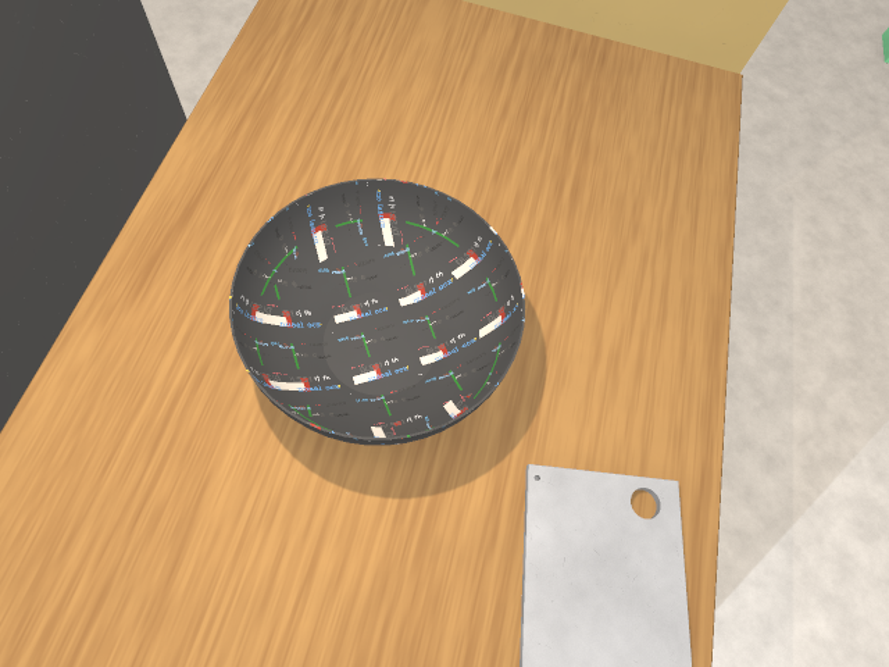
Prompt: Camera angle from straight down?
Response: 25 degrees

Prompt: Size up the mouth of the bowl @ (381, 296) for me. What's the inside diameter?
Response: 0.220 meters

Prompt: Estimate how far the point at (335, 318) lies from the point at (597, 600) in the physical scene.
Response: 0.316 meters

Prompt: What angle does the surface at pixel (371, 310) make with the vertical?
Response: 90 degrees

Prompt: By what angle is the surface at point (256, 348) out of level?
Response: 63 degrees

